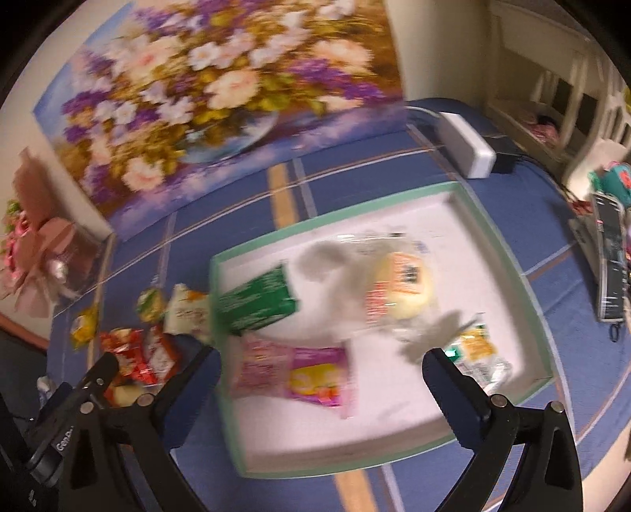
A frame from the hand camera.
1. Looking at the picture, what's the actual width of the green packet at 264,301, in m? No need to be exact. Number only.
0.05
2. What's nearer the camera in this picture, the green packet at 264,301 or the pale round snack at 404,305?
pale round snack
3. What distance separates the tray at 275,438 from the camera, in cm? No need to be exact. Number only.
19
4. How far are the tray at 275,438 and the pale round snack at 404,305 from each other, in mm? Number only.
166
